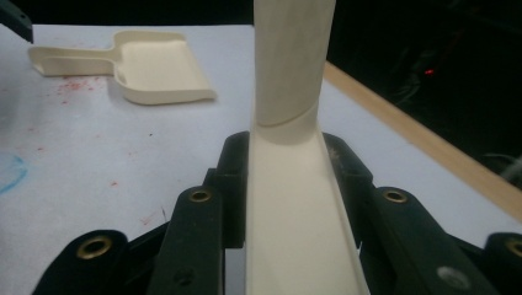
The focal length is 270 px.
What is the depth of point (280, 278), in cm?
6.4
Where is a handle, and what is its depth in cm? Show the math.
Pixel: (57, 62)
Endpoints: (32, 61), (112, 61)
Apparent size = 112 - 32 = 80 px
Actual size ~ 8.3 cm
Distance from the camera = focal length * actual size / apparent size = 270 * 8.3 / 80 = 28.0 cm
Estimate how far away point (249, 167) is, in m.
0.09
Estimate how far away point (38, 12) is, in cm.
44.7
